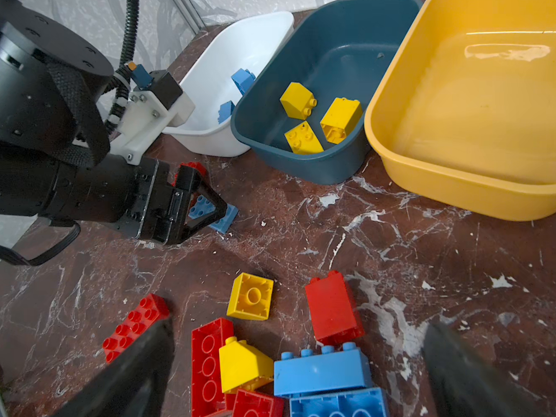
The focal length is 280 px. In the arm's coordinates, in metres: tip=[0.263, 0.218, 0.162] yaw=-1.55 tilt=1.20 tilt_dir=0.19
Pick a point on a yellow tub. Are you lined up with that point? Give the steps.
Yellow tub: pixel (498, 123)
Going straight down, the gripper lands at: (367, 378)
Offset right in the picture ~ 0.153 m
Offset up in the picture ~ 0.184 m
Picture right, in the arm's axes = (cos(yaw), sin(yaw)) = (cos(-1.55), sin(-1.55)) = (0.021, -1.000)
Picture up, in the arm's axes = (-sin(yaw), cos(yaw)) = (1.000, 0.021)
Move = offset right * picture right + offset up * picture up = 0.153 * (0.021, -1.000) + 0.184 * (1.000, 0.021) = (0.187, -0.149) m
New position = tip + move = (0.263, 0.218) + (0.187, -0.149) = (0.450, 0.069) m
Distance to move = sqrt(0.187**2 + (-0.149)**2) = 0.239 m
Lined up (within 0.02 m)? 0.239 >= 0.02, so no
